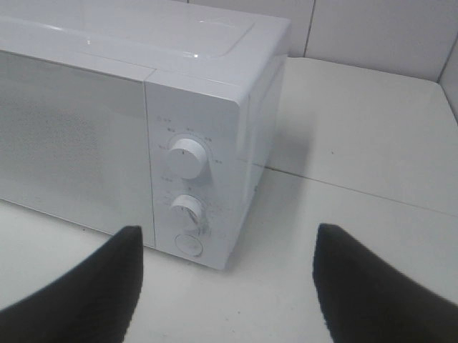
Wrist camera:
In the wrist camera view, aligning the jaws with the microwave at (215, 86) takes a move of 7 millimetres left and 16 millimetres up.
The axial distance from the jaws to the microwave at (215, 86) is 231 millimetres.
